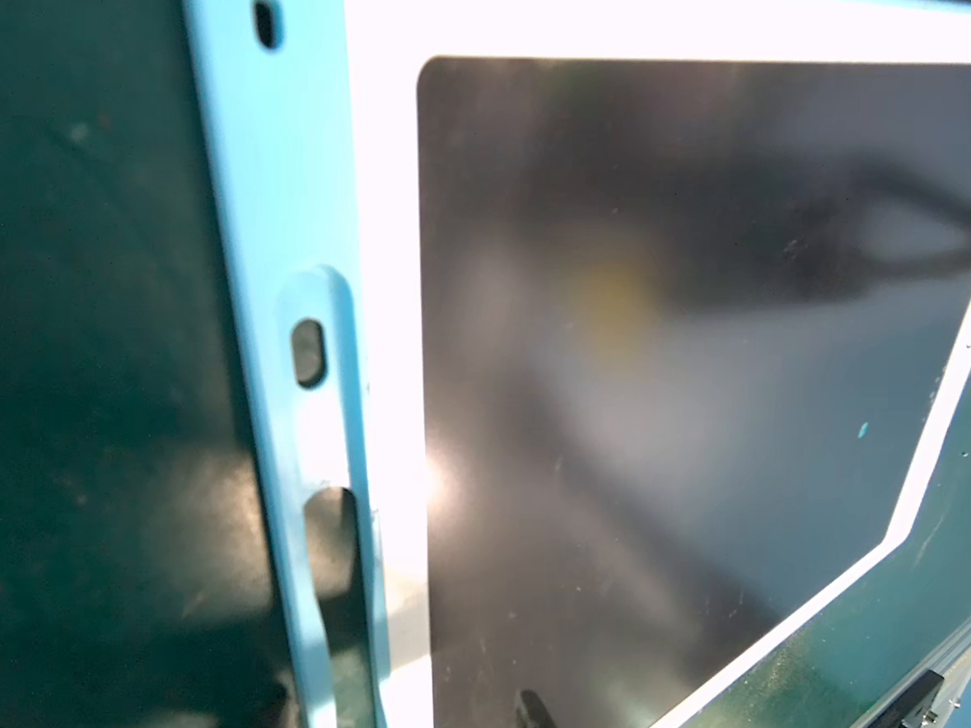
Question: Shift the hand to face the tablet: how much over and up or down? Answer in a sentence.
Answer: The gripper is lined up with the tablet once it moves 0.037 m right and 0.070 m up.

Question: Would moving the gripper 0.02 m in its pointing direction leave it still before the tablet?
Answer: Yes.

